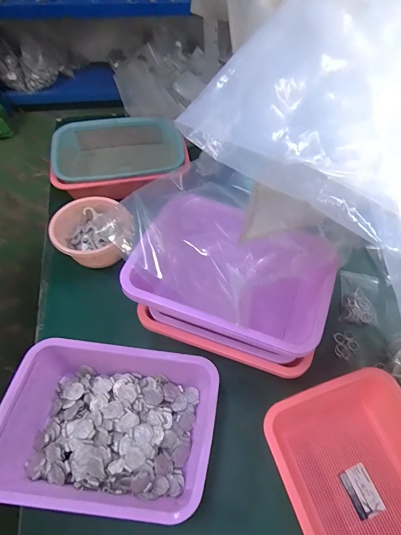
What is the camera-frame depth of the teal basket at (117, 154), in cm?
86.8
